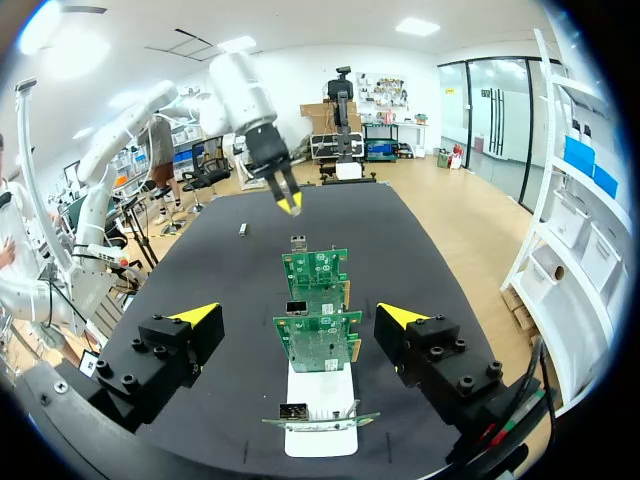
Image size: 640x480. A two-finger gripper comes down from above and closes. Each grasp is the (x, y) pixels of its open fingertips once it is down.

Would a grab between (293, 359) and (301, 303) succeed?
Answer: Yes

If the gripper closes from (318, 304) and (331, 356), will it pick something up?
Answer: Yes

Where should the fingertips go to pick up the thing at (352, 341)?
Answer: [[266, 328], [374, 325]]

